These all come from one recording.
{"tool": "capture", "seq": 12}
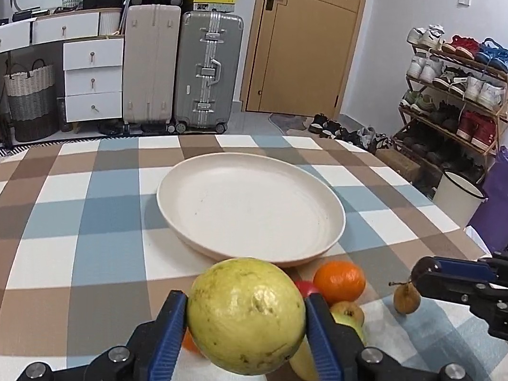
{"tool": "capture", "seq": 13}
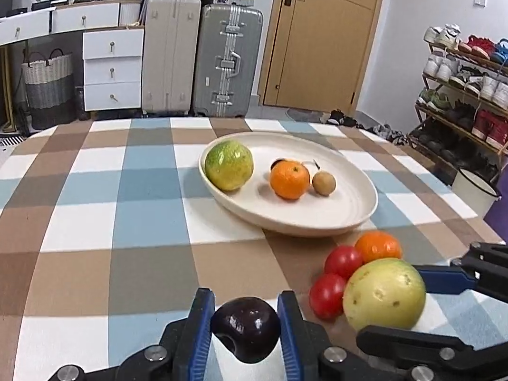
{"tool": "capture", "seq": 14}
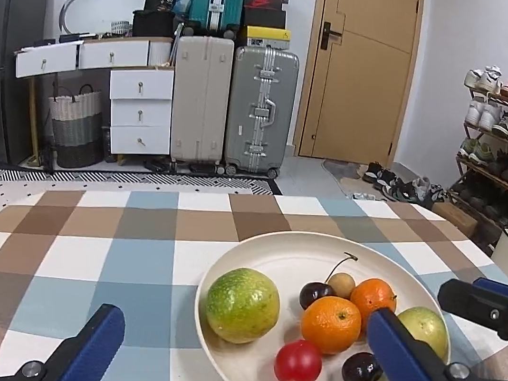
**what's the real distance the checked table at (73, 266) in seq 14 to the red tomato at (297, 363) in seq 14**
Around 0.208 metres.

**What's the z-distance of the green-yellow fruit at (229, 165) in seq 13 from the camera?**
Looks like 0.267 metres.

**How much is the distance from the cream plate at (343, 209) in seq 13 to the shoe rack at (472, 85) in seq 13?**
Around 1.470 metres, point to point.

